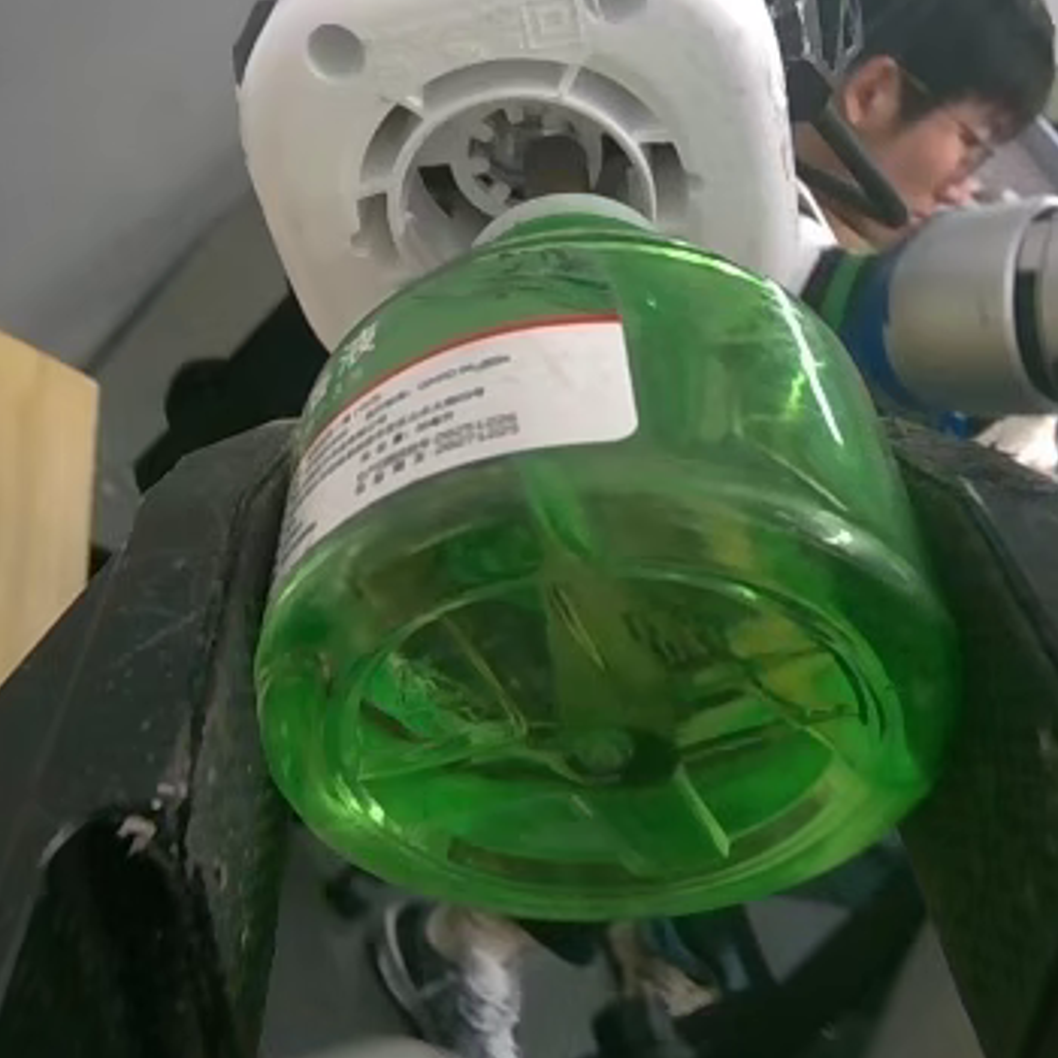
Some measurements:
Before I do anything, I need to know how wide the green bottle is.
[A] 5.8 cm
[B] 4.0 cm
B
